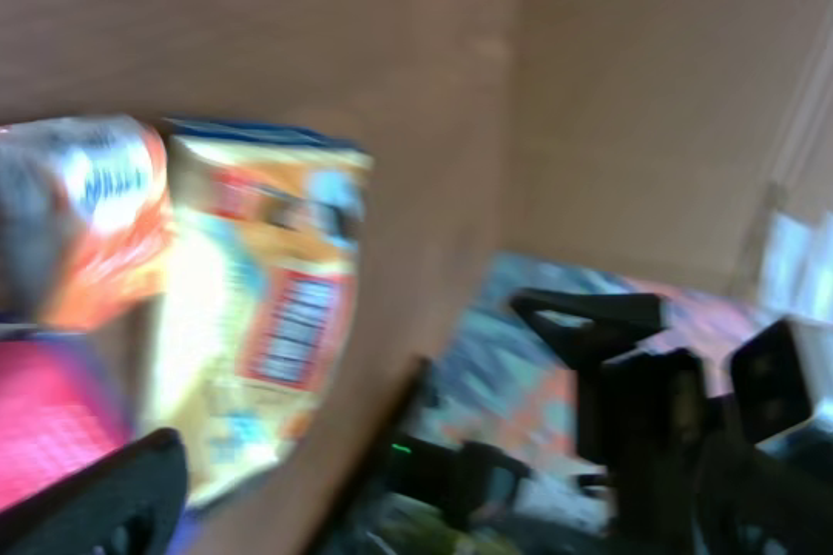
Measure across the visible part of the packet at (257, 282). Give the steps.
True size: about 19.4 cm
Edges: (238, 483), (272, 127)
Apparent size = sqrt((272 - 238)^2 + (483 - 127)^2) = 358 px
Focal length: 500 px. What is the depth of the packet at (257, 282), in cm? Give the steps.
Depth = focal length * true size / apparent size = 500 * 19.4 / 358 = 27.1 cm
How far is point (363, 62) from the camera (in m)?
0.386
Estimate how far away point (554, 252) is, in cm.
97.5
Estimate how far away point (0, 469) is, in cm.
14.1
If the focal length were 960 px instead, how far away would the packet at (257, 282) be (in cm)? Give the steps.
Depth = focal length * true size / apparent size = 960 * 19.4 / 358 = 52.0 cm
